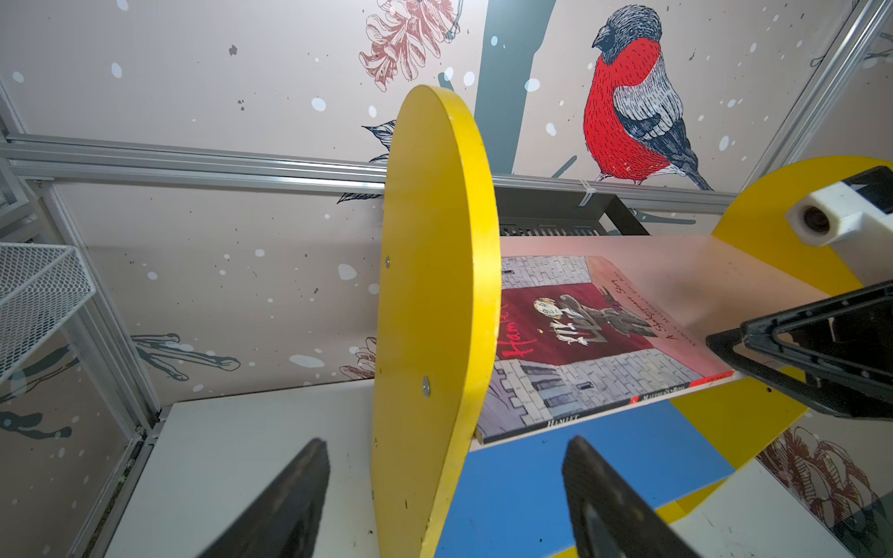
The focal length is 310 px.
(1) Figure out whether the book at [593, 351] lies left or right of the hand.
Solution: right
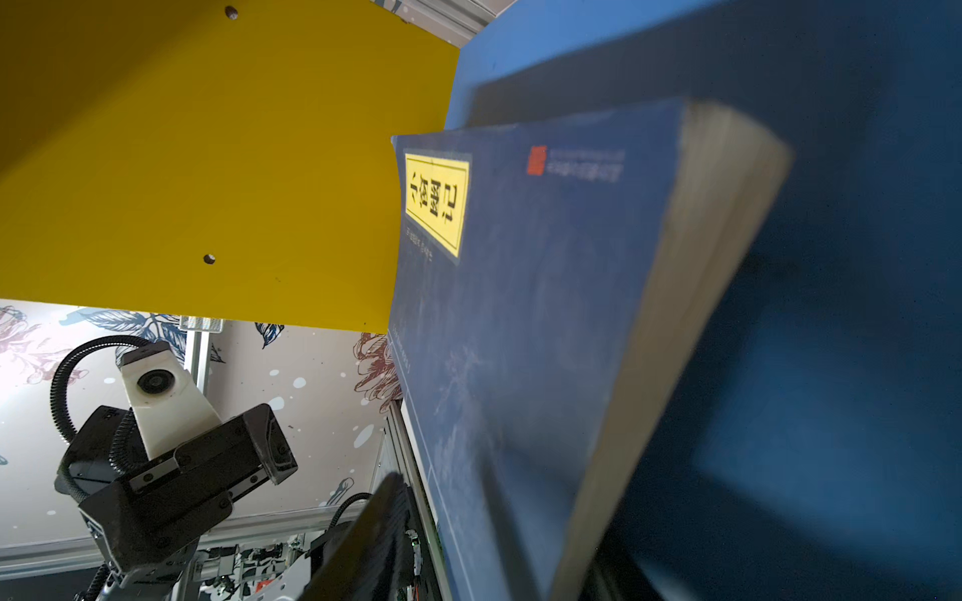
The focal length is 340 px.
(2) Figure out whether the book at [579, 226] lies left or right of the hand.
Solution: right
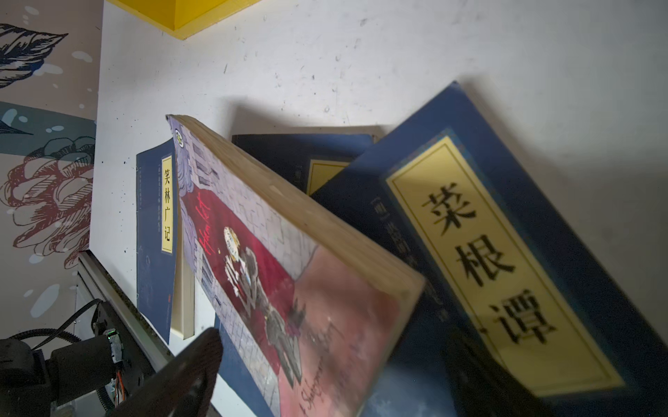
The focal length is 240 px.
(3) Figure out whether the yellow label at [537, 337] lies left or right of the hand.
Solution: right
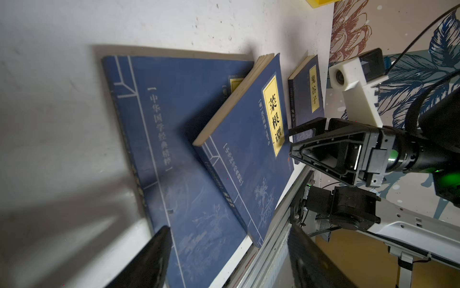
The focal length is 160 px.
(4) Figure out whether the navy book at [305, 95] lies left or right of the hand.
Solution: right
